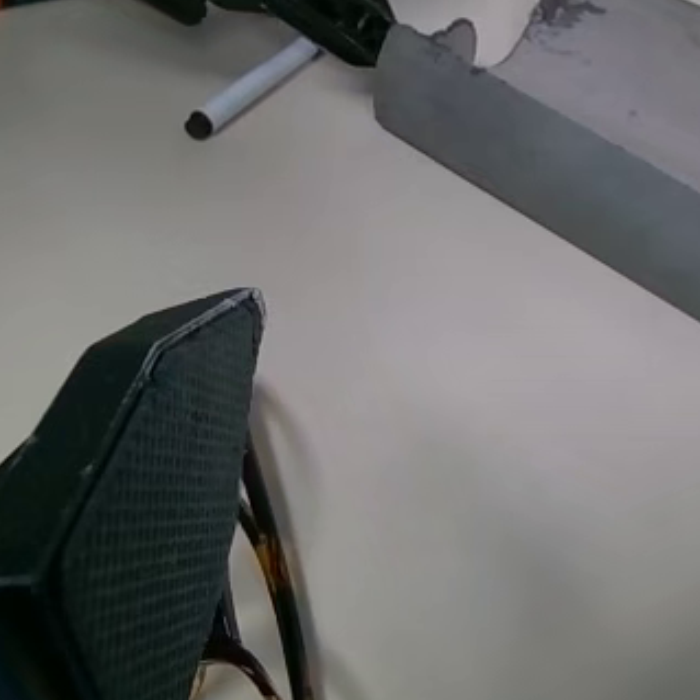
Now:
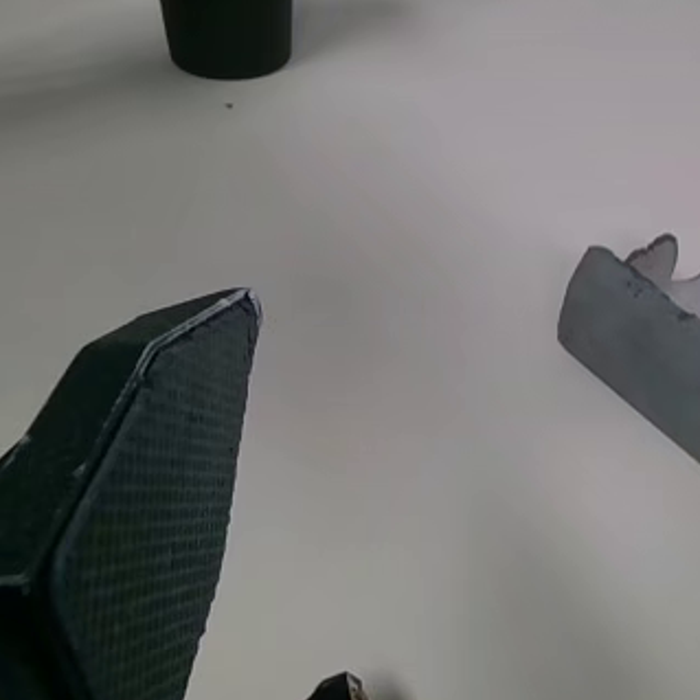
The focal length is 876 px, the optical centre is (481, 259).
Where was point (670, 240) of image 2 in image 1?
[467, 24]
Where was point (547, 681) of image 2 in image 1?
[382, 361]
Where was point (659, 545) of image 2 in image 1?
[471, 262]
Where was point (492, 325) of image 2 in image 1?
[316, 113]
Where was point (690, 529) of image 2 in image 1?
[496, 249]
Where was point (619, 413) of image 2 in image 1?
[433, 171]
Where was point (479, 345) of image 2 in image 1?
[305, 129]
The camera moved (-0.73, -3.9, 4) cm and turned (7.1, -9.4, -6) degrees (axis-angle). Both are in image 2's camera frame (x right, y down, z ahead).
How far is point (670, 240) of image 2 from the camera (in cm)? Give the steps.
In image 1: (467, 24)
Lens distortion: small
Without the rotation = (467, 24) rotated by (-7.1, 9.4, 6) degrees = (629, 142)
Disparity in y = 142 - 240 = -98 px
Pixels from centre = 142 - 259 = -117 px
Depth = (focal length * move down - pixels from centre * move ahead) / disparity = (876 * (-3.9) - (-117) * 4) / (-98) = (-3416.4 - (-468)) / (-98) = -2948.4 / (-98) = 30.1 cm
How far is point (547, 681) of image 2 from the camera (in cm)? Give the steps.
In image 1: (382, 361)
Lens distortion: small
Without the rotation = (382, 361) rotated by (-7.1, 9.4, 6) degrees = (509, 469)
Disparity in y = 469 - 681 = -212 px
Pixels from centre = 469 - 259 = 210 px
Depth = (focal length * move down - pixels from centre * move ahead) / disparity = (876 * (-3.9) - 210 * 4) / (-212) = (-3416.4 - 840) / (-212) = -4256.4 / (-212) = 20.1 cm
